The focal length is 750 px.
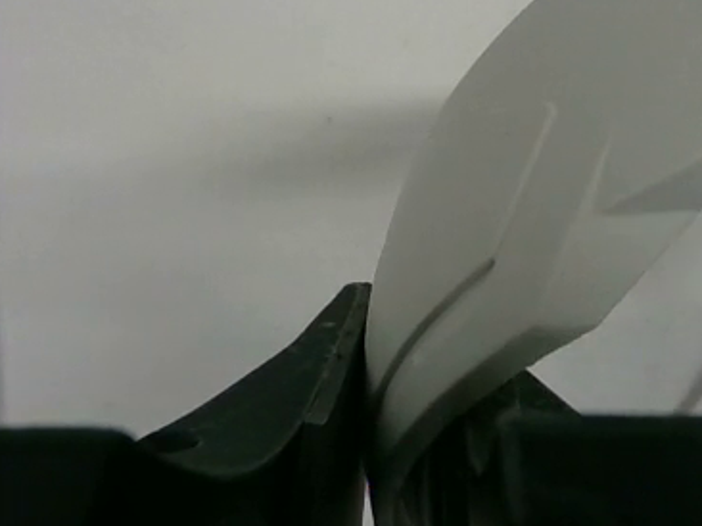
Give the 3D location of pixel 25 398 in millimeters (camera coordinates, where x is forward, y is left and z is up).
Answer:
(394, 160, -67)

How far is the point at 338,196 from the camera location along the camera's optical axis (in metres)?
0.358

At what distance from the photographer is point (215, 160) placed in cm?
36.9

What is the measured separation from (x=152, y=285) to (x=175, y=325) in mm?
23

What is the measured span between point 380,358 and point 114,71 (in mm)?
320

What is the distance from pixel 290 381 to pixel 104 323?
30.8 centimetres

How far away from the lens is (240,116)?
36.5cm

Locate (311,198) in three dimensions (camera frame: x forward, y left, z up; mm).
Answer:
(360, 18, 31)

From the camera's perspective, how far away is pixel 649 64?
68 millimetres

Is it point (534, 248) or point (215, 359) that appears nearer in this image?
point (534, 248)

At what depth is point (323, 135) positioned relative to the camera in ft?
1.174

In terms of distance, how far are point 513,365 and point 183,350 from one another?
31.1 cm

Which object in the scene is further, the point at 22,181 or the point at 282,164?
the point at 22,181

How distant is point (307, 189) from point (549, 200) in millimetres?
292

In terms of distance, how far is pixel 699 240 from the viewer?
0.326m

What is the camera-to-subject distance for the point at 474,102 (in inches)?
3.54

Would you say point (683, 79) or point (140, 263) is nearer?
point (683, 79)

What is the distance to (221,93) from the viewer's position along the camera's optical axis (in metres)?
0.367

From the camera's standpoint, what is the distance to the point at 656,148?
2.54 inches

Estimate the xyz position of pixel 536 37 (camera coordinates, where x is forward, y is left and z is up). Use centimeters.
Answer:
(8.2, -2.1, 2.6)

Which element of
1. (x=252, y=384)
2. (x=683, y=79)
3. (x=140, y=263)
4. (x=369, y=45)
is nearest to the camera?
(x=683, y=79)

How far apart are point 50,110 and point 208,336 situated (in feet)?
0.452

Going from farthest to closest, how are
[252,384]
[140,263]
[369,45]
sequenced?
[140,263]
[369,45]
[252,384]
